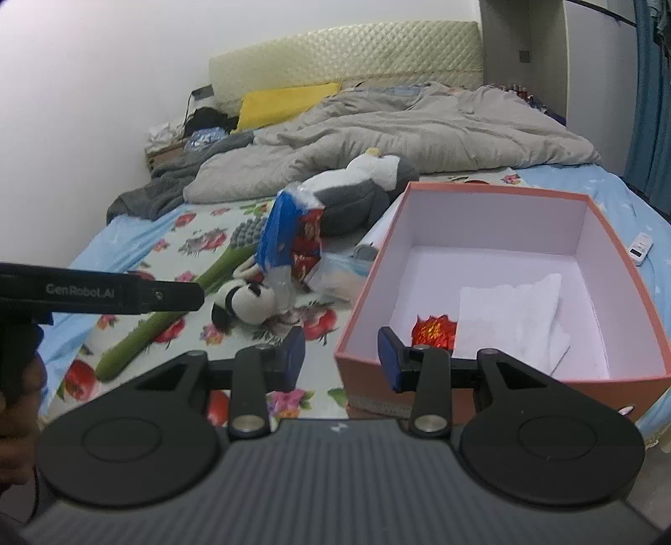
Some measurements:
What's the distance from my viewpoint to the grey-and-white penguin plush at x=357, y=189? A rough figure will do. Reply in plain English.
From the viewpoint of this photo, the grey-and-white penguin plush at x=357, y=189 is 54 cm away.

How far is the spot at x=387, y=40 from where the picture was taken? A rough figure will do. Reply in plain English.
In this image, the depth of the spot at x=387, y=40 is roughly 158 cm.

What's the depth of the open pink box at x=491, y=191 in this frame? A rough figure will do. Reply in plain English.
Looking through the camera, the open pink box at x=491, y=191 is about 43 cm away.

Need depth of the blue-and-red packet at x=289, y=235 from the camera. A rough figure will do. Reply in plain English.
The blue-and-red packet at x=289, y=235 appears at a camera distance of 47 cm.

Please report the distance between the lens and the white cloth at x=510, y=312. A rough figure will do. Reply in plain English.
The white cloth at x=510, y=312 lies at roughly 37 cm from the camera.

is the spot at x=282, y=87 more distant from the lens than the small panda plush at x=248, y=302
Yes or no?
yes

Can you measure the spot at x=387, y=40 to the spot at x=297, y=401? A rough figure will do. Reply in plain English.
The spot at x=387, y=40 and the spot at x=297, y=401 sit about 201 cm from each other.

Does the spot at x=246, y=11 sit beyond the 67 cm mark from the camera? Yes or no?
yes

